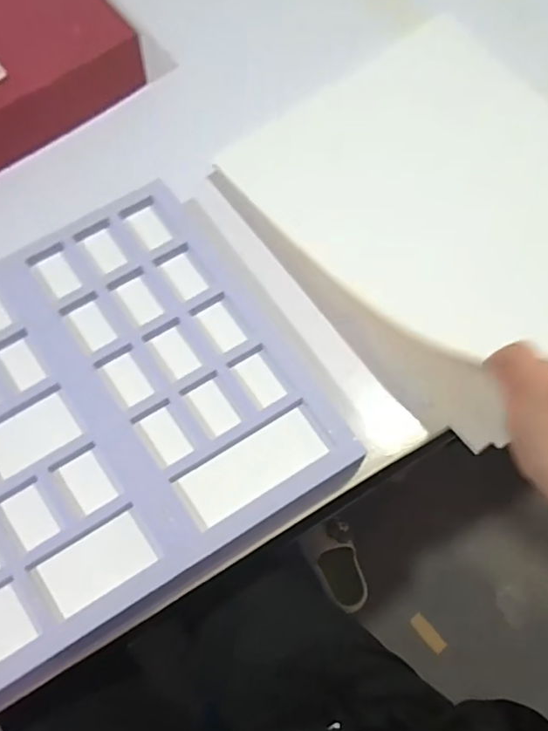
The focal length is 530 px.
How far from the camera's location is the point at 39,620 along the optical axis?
14.77 inches

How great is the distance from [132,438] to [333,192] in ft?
1.373

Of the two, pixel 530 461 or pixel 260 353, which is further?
pixel 260 353

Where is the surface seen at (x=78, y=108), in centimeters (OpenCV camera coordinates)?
(-21.6, -25.9, 67.4)

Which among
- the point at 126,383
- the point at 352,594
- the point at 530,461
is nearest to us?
the point at 530,461

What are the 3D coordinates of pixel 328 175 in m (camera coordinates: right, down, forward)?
(0.064, -0.207, 0.728)

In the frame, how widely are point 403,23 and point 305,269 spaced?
1.312 feet

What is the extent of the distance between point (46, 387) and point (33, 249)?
15.4cm

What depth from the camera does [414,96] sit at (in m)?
0.765

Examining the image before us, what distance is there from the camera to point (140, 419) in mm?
468

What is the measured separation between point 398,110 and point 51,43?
0.397 m

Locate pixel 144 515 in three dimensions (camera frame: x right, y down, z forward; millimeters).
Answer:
(-109, 131, 425)

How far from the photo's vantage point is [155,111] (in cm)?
72.4

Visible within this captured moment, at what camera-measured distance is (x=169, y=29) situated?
0.755 metres

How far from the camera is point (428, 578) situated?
47.16 inches

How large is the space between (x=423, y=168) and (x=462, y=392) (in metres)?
0.336

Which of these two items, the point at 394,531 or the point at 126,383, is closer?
the point at 126,383

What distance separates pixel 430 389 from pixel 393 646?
919mm

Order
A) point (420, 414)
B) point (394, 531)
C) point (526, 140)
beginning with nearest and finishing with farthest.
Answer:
point (420, 414) < point (526, 140) < point (394, 531)

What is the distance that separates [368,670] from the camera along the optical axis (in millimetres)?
457

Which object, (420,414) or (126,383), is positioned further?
(420,414)

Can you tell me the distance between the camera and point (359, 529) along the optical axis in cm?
121.2

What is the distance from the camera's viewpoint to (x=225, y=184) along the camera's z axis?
2.146 feet
